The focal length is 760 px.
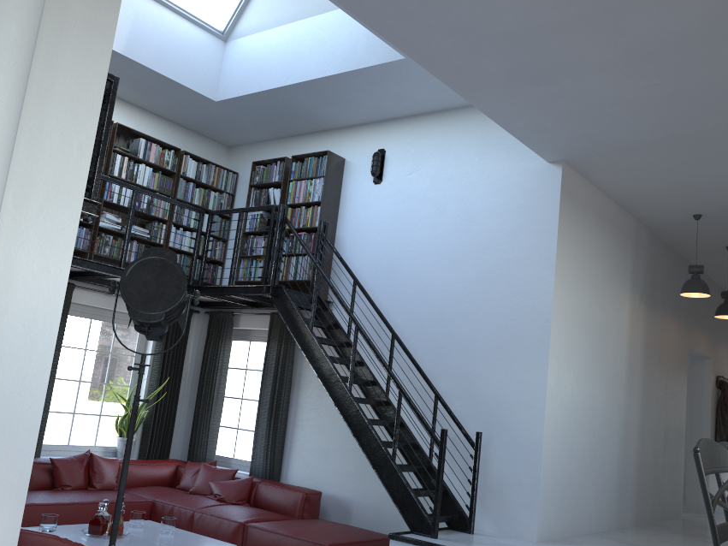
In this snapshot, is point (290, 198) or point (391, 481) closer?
point (391, 481)

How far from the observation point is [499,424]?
666cm

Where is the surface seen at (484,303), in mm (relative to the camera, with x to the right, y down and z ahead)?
(1120, 282, 7007)

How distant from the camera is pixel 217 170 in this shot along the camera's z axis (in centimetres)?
929

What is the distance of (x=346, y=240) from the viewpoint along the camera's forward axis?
8.22 meters

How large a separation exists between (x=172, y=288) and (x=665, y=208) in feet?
19.4

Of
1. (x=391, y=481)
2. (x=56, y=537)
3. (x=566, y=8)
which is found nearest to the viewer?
(x=56, y=537)

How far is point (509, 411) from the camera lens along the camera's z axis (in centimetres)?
663

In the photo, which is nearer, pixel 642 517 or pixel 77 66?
pixel 77 66

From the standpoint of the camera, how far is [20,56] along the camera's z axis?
102 inches

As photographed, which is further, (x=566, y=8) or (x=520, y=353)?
(x=520, y=353)

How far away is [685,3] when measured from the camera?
4.13 m

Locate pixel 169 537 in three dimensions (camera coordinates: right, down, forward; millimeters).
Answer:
(-1591, 2164, 6295)

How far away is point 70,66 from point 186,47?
5.20 meters

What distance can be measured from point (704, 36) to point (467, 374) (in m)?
3.61

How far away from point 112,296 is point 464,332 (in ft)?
13.0

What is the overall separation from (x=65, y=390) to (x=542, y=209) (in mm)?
5288

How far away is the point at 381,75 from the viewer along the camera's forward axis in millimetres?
7134

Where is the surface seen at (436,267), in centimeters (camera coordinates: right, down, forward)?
(71, -5, 742)

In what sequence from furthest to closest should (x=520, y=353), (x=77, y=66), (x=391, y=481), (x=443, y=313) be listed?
1. (x=443, y=313)
2. (x=520, y=353)
3. (x=391, y=481)
4. (x=77, y=66)

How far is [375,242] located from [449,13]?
3.67 meters

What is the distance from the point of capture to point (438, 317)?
7.28m

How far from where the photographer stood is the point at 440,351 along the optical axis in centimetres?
719
